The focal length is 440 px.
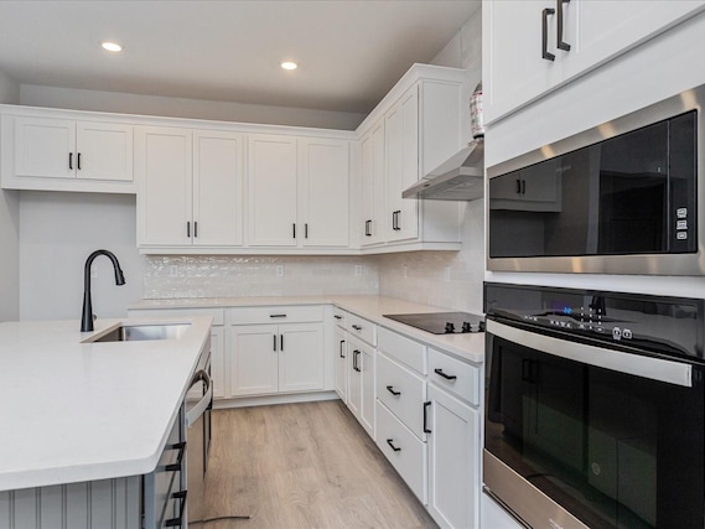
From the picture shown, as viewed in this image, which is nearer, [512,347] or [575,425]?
[575,425]

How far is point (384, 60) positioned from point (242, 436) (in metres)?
2.93

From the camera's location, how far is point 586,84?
95 cm

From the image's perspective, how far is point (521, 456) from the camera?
1196 millimetres

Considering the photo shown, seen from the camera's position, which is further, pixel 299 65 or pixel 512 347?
pixel 299 65

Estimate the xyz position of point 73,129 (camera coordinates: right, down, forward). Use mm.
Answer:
(-2257, -1095, 3607)

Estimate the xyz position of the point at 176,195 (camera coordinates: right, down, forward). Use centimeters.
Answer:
(-150, -59, 378)

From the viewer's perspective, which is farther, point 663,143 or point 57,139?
point 57,139

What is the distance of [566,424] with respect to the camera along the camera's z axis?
40.3 inches

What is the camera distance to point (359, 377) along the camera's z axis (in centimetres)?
303

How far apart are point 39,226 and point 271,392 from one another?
97.9 inches

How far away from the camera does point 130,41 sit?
304 cm

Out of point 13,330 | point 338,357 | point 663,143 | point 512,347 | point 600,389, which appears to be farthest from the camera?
point 338,357

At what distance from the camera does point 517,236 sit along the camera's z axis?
120 cm

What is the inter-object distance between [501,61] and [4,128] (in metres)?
3.88

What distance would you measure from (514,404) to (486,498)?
367 millimetres

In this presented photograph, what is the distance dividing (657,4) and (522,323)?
0.74 m

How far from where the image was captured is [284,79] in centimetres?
370

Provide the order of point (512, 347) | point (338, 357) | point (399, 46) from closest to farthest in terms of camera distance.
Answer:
point (512, 347) < point (399, 46) < point (338, 357)

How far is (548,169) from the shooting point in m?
1.07

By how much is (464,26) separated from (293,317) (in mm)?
2516

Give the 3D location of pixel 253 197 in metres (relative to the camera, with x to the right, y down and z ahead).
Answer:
(-0.88, -0.60, 3.95)

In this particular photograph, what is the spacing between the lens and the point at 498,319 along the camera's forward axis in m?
1.29
